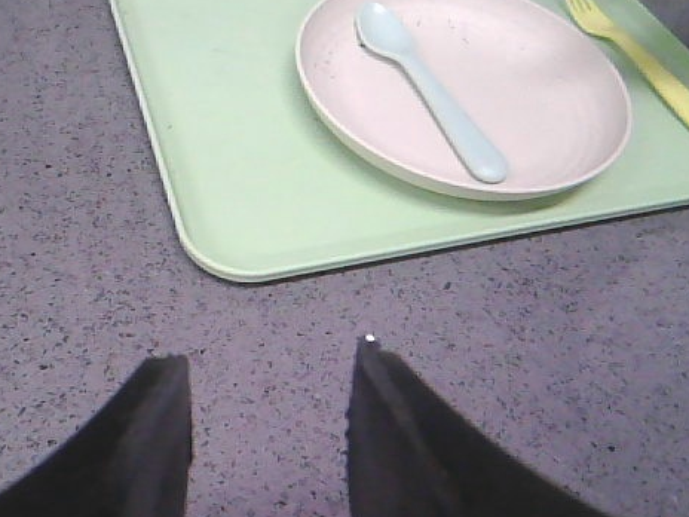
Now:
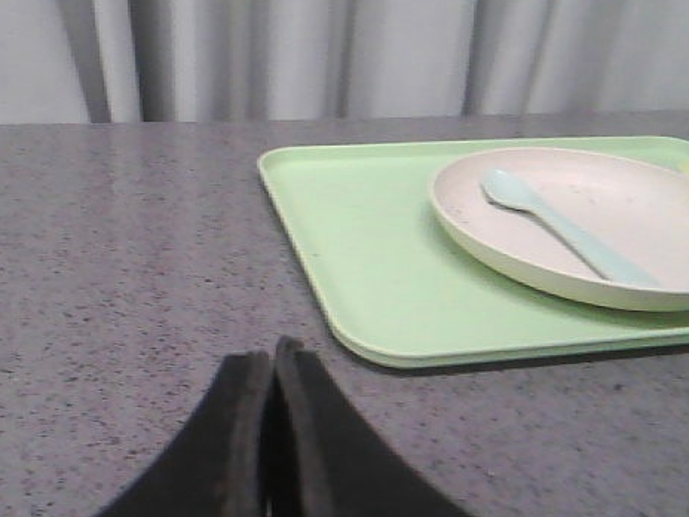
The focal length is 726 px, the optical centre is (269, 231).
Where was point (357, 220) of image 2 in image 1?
[217, 71]
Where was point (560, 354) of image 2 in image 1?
[400, 255]
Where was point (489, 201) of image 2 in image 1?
[360, 44]
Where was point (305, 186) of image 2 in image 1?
[161, 18]
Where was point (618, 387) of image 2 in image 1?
[448, 285]
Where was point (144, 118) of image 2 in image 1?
out of view
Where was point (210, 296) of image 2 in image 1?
[50, 188]
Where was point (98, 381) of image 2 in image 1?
out of view
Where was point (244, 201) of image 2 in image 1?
[91, 42]
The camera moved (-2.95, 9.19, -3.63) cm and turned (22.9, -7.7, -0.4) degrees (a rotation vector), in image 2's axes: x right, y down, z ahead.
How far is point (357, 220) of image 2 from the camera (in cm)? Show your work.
Same point in image 1: (217, 71)
Lens distortion: small
With the camera's turn undone = (217, 71) rotated by (-22.9, 7.7, 0.4) degrees = (316, 366)
Shift in y = 366 - 220 = 146 px
Pixels from centre = 366 - 231 = 135 px
Depth = (focal length · move down - pixels from centre · move ahead) / shift = (726 · 9.19 - 135 · (-3.63)) / 146 = (6671.94 - (-490.05)) / 146 = 7161.99 / 146 = 49.1 cm
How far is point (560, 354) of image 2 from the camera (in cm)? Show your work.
Same point in image 1: (400, 255)
Lens distortion: small
With the camera's turn undone = (400, 255) rotated by (-22.9, 7.7, 0.4) degrees = (523, 575)
Shift in y = 575 - 354 = 221 px
Pixels from centre = 575 - 231 = 344 px
Depth = (focal length · move down - pixels from centre · move ahead) / shift = (726 · 9.19 - 344 · (-3.63)) / 221 = (6671.94 - (-1248.72)) / 221 = 7920.66 / 221 = 35.8 cm
